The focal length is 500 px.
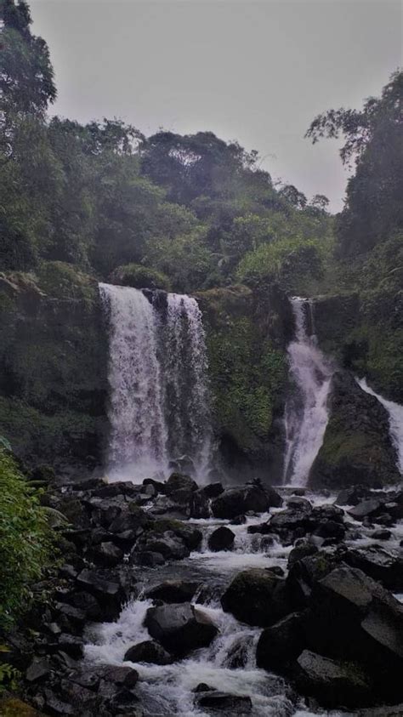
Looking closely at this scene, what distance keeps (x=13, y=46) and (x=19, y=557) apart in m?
28.7

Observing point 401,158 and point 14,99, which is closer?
point 14,99

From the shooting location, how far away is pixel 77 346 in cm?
2272

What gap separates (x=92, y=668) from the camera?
643 centimetres

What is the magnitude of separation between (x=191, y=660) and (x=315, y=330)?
21858 millimetres

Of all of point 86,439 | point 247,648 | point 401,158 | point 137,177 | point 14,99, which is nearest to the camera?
point 247,648

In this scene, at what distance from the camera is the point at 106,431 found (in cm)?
2189

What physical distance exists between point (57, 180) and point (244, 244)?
16595 millimetres

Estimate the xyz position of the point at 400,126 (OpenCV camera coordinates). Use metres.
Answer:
(12.44, -14.49, 31.12)

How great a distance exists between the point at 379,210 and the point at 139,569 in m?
28.9

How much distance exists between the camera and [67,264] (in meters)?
24.8

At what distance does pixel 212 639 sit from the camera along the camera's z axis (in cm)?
729

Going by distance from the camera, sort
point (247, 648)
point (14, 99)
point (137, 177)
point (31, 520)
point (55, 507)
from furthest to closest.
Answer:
point (137, 177) → point (14, 99) → point (55, 507) → point (247, 648) → point (31, 520)

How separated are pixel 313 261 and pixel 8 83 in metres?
20.4

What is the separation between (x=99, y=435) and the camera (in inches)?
857

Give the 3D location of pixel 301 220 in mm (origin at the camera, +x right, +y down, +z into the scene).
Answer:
(9133, -12592, 45594)

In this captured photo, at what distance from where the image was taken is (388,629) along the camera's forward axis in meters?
6.23

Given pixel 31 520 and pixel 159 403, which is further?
pixel 159 403

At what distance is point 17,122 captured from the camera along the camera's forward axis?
914 inches

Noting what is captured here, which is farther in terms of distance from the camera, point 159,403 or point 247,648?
point 159,403

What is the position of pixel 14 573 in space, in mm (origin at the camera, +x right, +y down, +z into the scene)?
(-1997, 2301, 5336)

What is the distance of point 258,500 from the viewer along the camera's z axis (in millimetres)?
14664

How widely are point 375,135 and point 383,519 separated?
89.3ft
